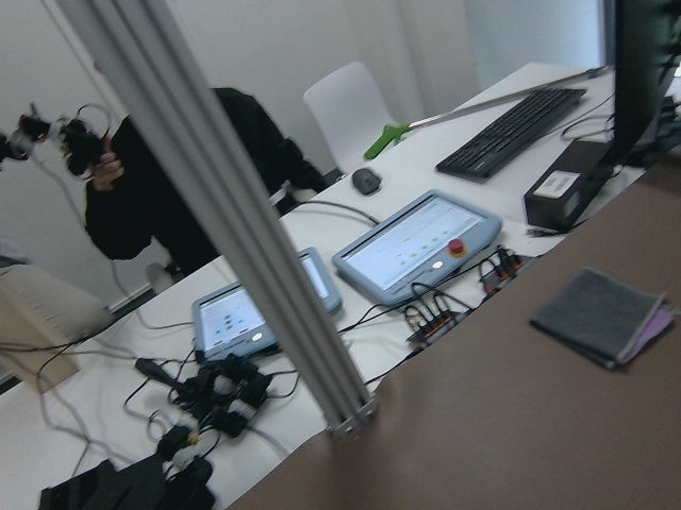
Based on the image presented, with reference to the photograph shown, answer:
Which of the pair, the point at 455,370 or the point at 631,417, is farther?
the point at 455,370

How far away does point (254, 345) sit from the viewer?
0.84 metres

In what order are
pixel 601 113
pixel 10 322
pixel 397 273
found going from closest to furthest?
1. pixel 397 273
2. pixel 10 322
3. pixel 601 113

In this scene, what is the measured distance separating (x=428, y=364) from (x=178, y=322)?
566 mm

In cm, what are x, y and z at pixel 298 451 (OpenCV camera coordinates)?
(-5.1, 23.3, 59.6)

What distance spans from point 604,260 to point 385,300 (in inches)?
12.84

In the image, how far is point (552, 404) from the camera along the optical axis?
51.9 centimetres

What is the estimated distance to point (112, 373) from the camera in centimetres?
94.1

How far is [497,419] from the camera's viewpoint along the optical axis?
52.7 centimetres

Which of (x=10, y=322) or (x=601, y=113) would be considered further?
(x=601, y=113)

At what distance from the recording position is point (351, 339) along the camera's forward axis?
809mm

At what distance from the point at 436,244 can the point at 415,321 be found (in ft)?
0.51

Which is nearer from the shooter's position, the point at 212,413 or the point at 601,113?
the point at 212,413

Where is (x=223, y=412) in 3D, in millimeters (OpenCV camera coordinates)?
(-171, 227, 724)

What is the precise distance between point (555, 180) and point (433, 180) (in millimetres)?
274

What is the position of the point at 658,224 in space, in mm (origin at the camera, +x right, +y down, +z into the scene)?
(425, -45, 661)

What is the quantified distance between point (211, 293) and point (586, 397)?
696 millimetres

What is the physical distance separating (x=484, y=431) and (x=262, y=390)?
35.2cm

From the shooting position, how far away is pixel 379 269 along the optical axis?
0.87m

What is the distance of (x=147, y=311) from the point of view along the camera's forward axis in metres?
1.02

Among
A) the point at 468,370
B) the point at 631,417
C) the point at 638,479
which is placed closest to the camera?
the point at 638,479

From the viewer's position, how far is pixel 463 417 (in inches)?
21.34

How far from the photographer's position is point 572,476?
461 millimetres
